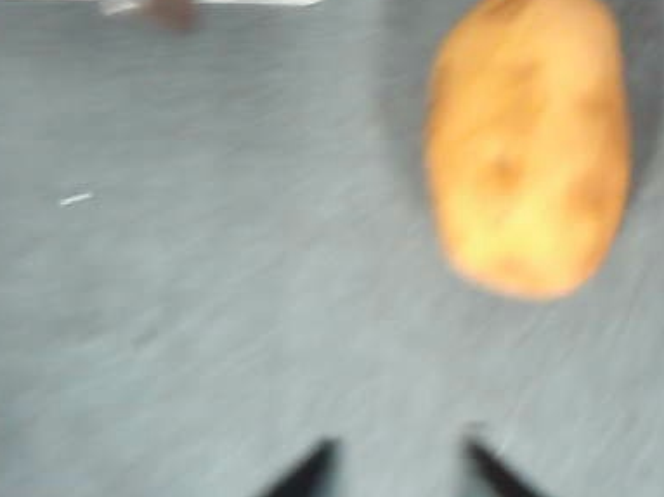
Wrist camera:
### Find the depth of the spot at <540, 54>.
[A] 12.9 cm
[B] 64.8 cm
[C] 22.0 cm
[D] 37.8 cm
C

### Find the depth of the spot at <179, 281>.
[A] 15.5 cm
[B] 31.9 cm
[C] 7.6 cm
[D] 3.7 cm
B

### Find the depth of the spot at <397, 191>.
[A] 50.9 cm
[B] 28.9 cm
B

